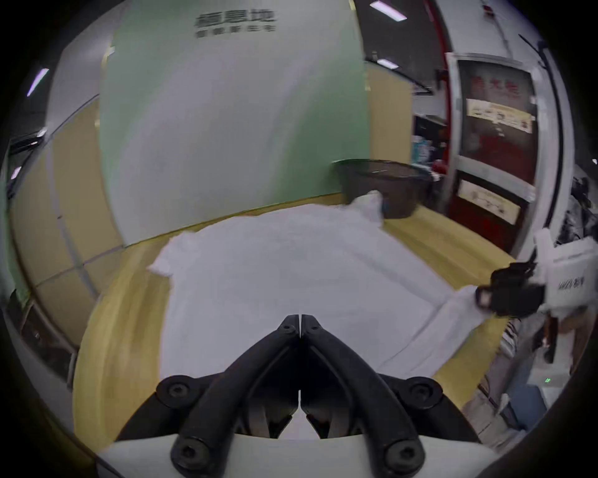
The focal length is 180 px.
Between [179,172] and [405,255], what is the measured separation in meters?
0.73

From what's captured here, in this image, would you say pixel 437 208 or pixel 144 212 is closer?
pixel 144 212

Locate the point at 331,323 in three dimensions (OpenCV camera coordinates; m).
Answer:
(0.051, 0.131, 0.254)

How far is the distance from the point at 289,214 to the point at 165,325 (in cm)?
45.9

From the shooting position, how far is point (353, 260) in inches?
14.92

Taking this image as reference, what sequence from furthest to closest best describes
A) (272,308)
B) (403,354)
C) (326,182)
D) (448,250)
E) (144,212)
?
1. (326,182)
2. (144,212)
3. (448,250)
4. (272,308)
5. (403,354)

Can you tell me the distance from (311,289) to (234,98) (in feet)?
2.11

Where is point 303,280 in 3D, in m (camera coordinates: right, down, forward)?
(0.008, 0.080, 0.339)

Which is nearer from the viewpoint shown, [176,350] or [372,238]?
[176,350]

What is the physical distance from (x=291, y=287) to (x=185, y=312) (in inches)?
8.27

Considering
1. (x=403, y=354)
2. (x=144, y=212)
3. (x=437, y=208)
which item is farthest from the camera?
(x=437, y=208)

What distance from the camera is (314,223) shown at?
0.52 m

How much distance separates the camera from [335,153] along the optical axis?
2.256 ft

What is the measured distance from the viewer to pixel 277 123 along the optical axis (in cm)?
55.2

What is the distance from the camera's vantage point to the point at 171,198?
51.5 cm

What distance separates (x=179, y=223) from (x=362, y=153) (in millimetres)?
834

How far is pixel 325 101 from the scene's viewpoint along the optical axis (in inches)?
22.35

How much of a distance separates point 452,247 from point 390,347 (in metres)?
0.39

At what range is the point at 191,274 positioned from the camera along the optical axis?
1.163 feet

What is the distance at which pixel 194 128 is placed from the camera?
45.1cm

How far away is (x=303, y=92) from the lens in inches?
20.66

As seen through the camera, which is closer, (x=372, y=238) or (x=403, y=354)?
(x=403, y=354)

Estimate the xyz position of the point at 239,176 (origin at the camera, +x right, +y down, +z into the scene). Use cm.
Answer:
(-21.2, -22.6, 58.9)
